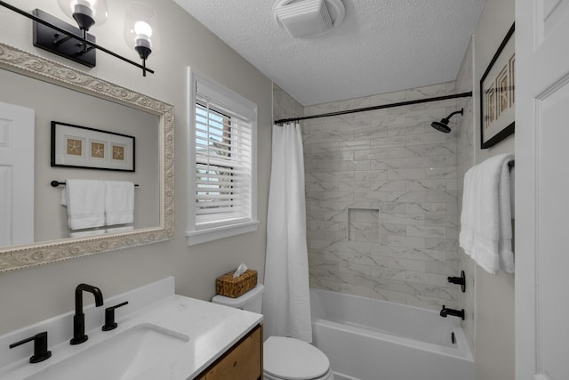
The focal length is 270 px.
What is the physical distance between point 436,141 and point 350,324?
2.07 m

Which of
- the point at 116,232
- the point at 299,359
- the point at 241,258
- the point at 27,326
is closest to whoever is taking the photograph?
the point at 27,326

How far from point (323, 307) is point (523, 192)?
273 cm

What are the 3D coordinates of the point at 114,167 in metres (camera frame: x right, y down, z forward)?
(-0.75, -0.10, 1.17)

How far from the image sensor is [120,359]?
106cm

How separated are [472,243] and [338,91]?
199 cm

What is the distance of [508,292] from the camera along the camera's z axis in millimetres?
1156

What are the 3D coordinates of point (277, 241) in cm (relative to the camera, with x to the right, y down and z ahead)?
(-6, 45, 233)

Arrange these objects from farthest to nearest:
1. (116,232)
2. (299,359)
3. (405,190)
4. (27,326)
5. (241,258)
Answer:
(405,190) > (241,258) > (299,359) > (116,232) > (27,326)

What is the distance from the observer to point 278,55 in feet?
6.61

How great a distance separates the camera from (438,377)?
71.1 inches

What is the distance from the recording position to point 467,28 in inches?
65.9

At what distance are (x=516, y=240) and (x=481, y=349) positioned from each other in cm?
138

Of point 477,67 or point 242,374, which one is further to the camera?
point 477,67

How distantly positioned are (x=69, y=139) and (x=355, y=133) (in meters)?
2.50

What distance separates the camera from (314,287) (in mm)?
3109

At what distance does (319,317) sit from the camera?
2.96 meters

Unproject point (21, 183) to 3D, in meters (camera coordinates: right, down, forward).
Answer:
(-0.88, -0.02, 0.89)

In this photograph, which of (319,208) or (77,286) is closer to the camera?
(77,286)

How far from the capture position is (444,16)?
5.14ft

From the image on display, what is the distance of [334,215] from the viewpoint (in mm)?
3006

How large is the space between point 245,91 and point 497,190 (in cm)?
175

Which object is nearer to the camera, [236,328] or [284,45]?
[236,328]
